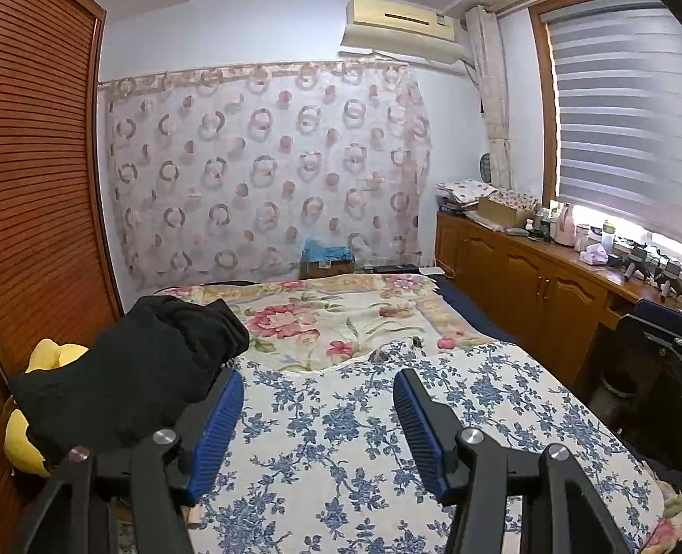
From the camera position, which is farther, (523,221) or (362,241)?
(362,241)

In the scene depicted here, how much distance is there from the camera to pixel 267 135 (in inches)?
73.14

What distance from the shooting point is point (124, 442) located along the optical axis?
202mm

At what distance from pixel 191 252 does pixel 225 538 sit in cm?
205.2

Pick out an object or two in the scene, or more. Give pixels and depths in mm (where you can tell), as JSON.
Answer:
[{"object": "yellow plush toy", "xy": [48, 358]}, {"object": "louvred wooden wardrobe", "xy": [28, 185]}, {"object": "pink-flowered blanket", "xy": [322, 317], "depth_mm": 1211}]

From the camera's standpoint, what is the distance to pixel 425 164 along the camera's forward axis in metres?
2.140

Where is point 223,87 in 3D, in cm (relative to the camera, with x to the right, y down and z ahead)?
(-73.6, -125.1, 165.8)

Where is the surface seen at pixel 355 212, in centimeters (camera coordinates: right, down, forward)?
(10.4, -45.7, 216.3)

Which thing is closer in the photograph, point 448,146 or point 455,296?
point 455,296

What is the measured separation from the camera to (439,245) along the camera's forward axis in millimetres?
2353

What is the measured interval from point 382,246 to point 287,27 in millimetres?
1752

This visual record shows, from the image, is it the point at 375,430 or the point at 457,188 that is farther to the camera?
the point at 457,188

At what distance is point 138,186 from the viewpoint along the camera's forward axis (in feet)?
5.663

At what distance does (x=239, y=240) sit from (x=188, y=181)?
54.3cm

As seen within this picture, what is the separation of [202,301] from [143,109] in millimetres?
1442

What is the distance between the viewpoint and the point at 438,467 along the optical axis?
0.067 meters

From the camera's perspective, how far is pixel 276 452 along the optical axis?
313mm

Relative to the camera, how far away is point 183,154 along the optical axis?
174.2 centimetres
